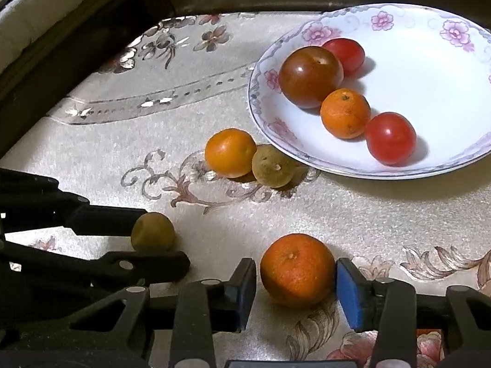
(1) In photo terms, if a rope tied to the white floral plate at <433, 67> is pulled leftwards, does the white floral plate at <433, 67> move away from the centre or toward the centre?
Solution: toward the centre
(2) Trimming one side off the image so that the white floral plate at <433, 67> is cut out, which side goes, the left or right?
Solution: right
